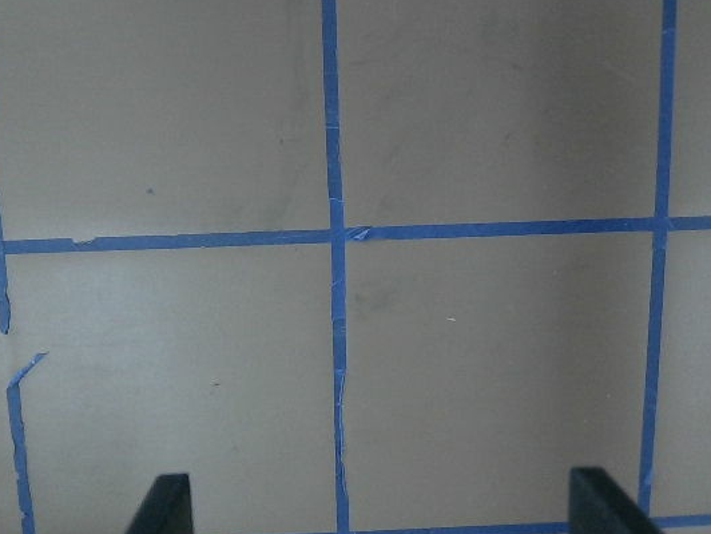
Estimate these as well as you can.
(1) How far away does the point at (444,273) sit from the point where this was shot? Answer in a sentence.
Solution: It's about 0.455 metres away.
(2) How far away does the point at (325,295) sit from the point where this was shot? Answer in a sentence.
Solution: It's about 0.452 metres away.
(3) How far away does the point at (684,422) sit from the point where this was shot? Answer in a sentence.
Solution: It's about 0.485 metres away.
(4) How far away does the point at (476,20) sit from the point where this was shot? Answer in a sentence.
Solution: It's about 0.428 metres away.
